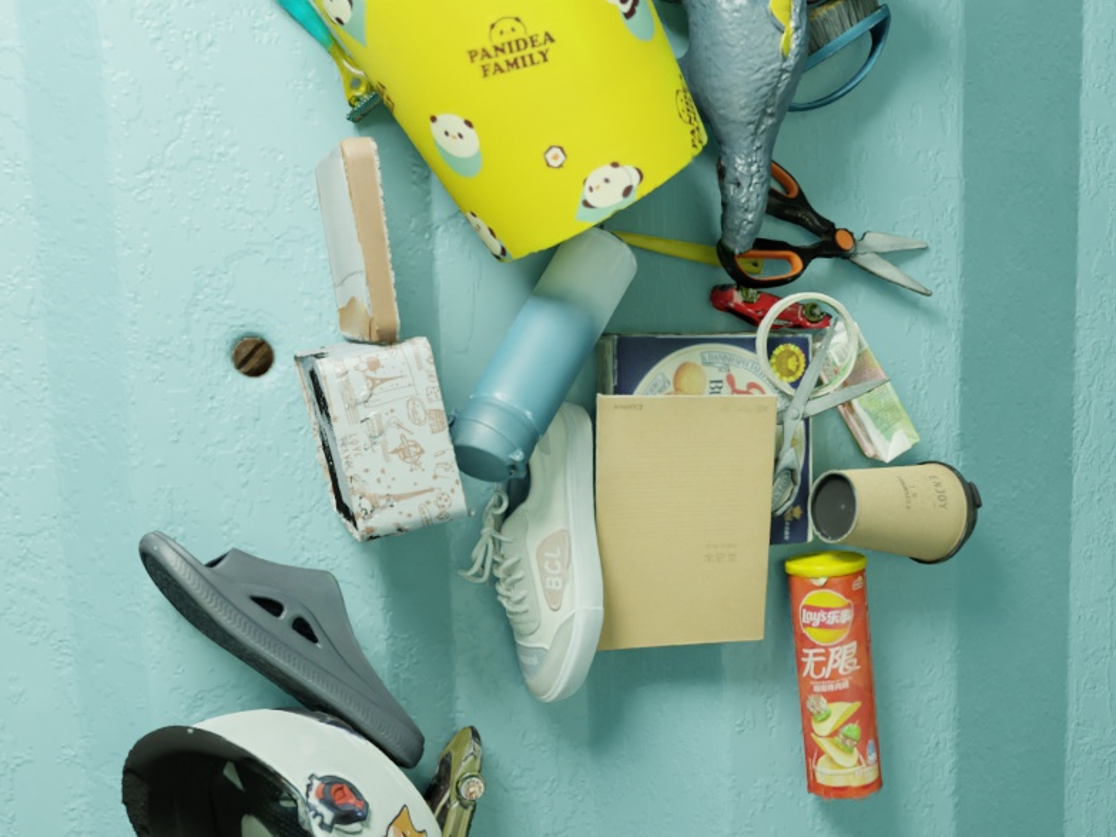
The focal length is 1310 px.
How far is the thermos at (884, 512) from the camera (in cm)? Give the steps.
Opposite edges: (813, 486), (976, 523)
True size parallel to the image plane ~ 14.4 cm
Apparent size = sqrt((976 - 813)**2 + (523 - 486)**2) = 167 px
Distance from the camera = focal length * true size / apparent size = 1310 * 14.4 / 167 = 113.0 cm
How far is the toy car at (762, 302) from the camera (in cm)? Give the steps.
Opposite edges: (708, 296), (829, 324)
True size parallel to the image plane ~ 10.4 cm
Apparent size = sqrt((829 - 708)**2 + (324 - 296)**2) = 124 px
Distance from the camera = focal length * true size / apparent size = 1310 * 10.4 / 124 = 109.9 cm
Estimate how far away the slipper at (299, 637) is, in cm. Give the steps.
Opposite edges: (140, 539), (424, 738)
True size parallel to the image plane ~ 26.0 cm
Apparent size = sqrt((424 - 140)**2 + (738 - 539)**2) = 347 px
Distance from the camera = focal length * true size / apparent size = 1310 * 26.0 / 347 = 98.2 cm
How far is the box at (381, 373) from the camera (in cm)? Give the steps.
Opposite edges: (320, 161), (412, 531)
True size parallel to the image plane ~ 26.9 cm
Apparent size = sqrt((412 - 320)**2 + (531 - 161)**2) = 381 px
Distance from the camera = focal length * true size / apparent size = 1310 * 26.9 / 381 = 92.5 cm
